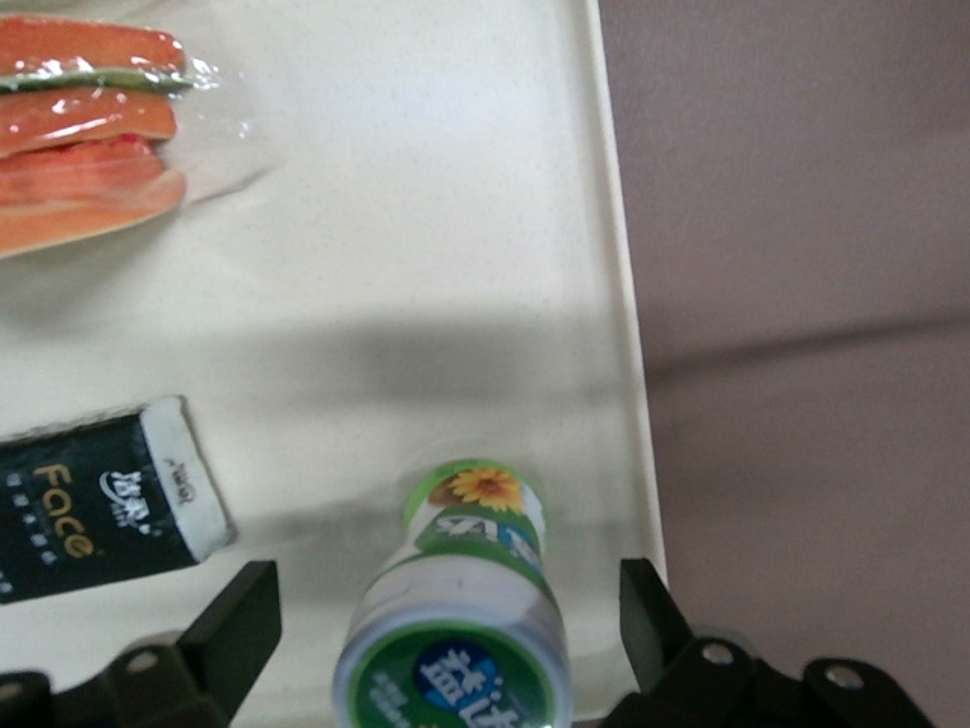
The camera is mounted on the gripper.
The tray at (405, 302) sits 84 mm from the gripper's fingertips.
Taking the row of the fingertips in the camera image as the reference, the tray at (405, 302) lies above it.
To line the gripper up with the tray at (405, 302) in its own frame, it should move 19 mm to the left and 68 mm up.
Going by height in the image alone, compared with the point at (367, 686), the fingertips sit higher.
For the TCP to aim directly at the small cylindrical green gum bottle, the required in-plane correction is 3 mm to the right and 0 mm down.
